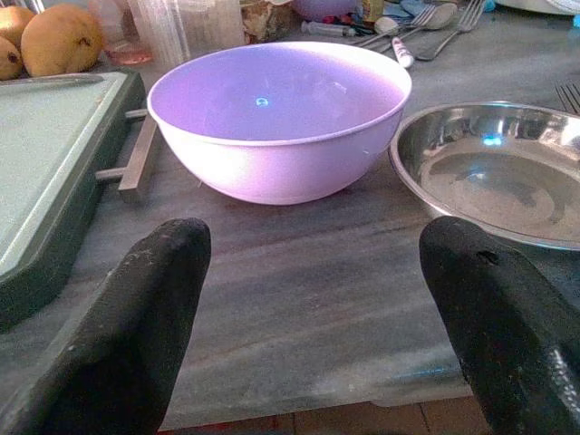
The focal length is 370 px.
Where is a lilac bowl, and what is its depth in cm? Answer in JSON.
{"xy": [278, 122], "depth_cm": 24.3}
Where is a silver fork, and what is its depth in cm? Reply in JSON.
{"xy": [466, 23], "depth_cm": 47.4}
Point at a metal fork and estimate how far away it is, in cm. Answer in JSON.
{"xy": [566, 94], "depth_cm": 30.5}
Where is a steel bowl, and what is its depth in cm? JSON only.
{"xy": [496, 165], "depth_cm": 22.1}
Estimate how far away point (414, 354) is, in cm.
14.0
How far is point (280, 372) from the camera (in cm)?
13.8
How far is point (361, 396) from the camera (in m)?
0.135
